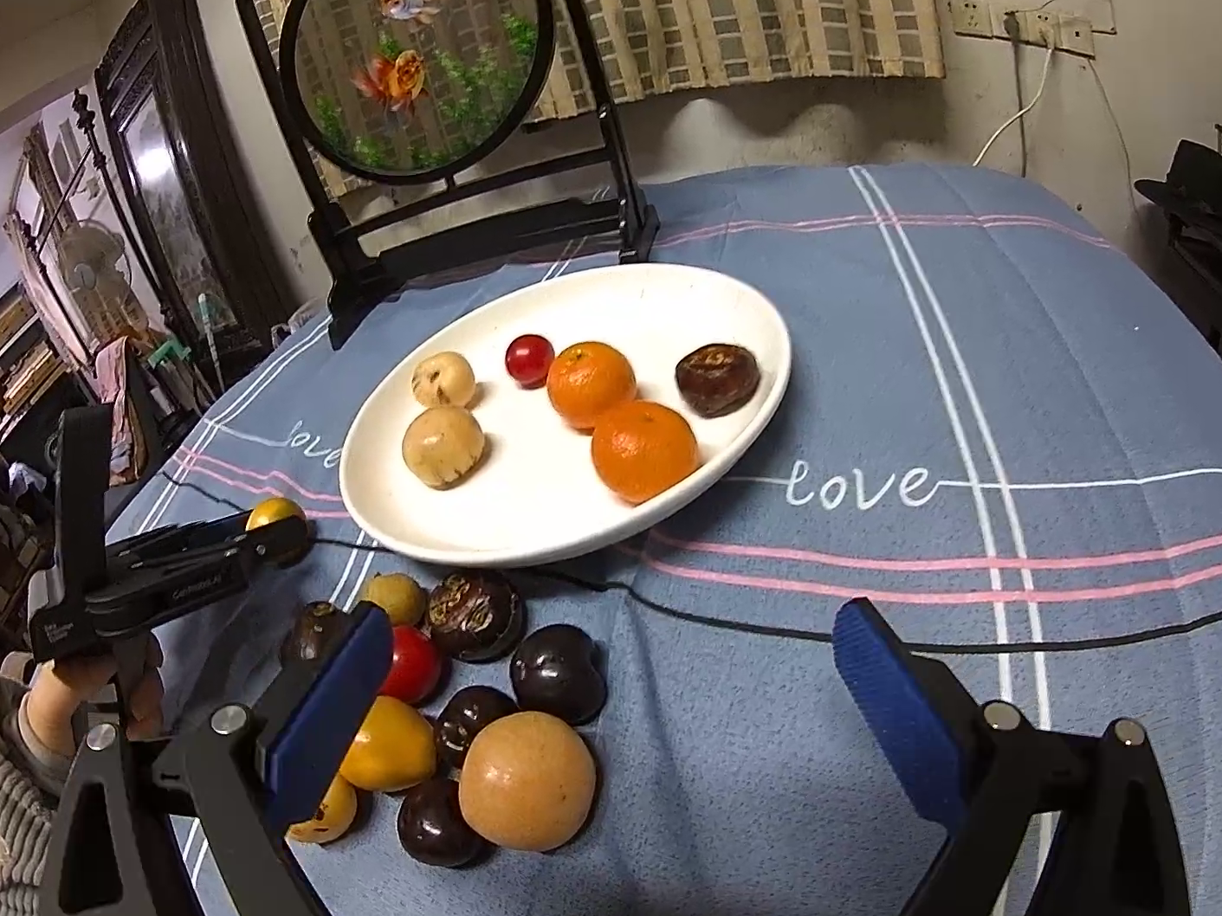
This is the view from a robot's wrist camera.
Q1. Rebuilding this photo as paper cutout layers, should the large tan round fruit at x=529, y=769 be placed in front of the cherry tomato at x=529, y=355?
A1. yes

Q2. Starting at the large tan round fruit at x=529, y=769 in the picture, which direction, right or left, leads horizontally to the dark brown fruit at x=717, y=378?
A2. right

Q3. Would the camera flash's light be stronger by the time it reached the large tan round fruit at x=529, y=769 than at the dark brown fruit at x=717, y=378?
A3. yes

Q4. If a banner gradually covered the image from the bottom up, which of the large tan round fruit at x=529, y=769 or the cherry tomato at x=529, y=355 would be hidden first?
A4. the large tan round fruit

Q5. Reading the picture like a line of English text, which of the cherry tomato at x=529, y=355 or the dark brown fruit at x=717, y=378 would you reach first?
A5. the cherry tomato

